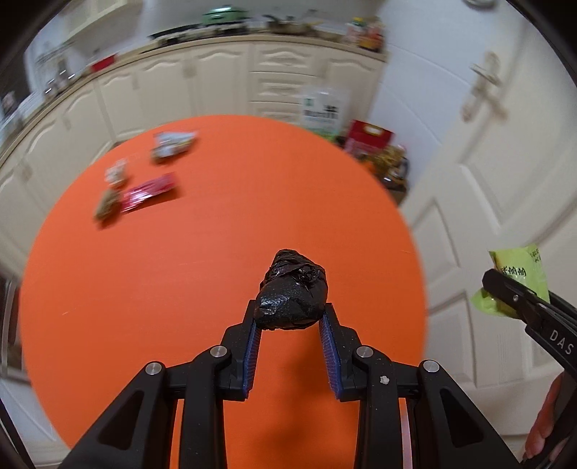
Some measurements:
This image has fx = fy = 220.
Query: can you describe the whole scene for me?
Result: it's a kitchen with white cabinets curving around the back and a white door on the right. a big orange table fills the middle, with a few wrappers and crumpled bits on its far left side. black gripper fingers reach in from the bottom, and another black gripper with a green packet shows at the right edge.
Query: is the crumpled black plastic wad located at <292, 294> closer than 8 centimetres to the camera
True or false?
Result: false
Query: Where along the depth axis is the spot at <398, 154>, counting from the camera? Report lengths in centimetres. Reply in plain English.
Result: Approximately 100.1 centimetres.
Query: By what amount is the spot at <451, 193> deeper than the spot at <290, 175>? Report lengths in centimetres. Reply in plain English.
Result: Close to 22.1 centimetres.
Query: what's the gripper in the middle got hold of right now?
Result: it's holding a crumpled, shiny black wad between its two fingers.
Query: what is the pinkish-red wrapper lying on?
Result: it's lying on the orange tabletop, near a few other small crumpled items.
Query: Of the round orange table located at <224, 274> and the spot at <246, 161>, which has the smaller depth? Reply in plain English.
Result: Looks like the round orange table located at <224, 274>.
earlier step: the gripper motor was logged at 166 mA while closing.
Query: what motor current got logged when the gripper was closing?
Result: 166 mA
